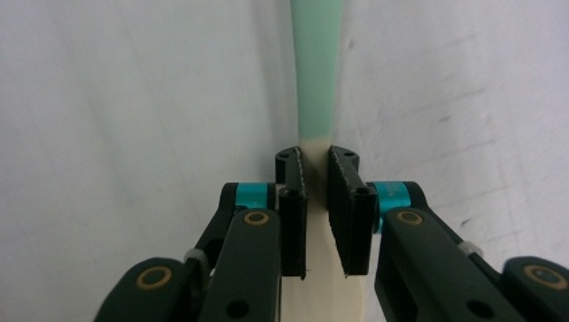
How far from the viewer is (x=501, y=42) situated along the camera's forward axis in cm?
10.2

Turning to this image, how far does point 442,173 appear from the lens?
0.108 m

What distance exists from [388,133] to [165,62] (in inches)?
3.37

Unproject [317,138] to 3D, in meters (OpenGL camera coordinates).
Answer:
(0.011, 0.008, -0.097)

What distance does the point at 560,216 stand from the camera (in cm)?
10.9

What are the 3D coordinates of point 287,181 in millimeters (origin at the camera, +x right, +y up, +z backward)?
(1, -5, -79)

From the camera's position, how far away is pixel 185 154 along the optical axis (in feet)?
0.359

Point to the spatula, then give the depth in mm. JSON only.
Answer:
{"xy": [316, 81], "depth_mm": 94}

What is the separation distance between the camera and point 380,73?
105 millimetres

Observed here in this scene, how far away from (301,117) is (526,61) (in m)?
0.083

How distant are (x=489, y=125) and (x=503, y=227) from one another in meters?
0.040

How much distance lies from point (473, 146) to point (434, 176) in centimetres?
1.8

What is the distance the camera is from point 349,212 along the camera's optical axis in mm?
73

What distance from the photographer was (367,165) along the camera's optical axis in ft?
0.358

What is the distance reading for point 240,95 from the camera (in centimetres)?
10.7
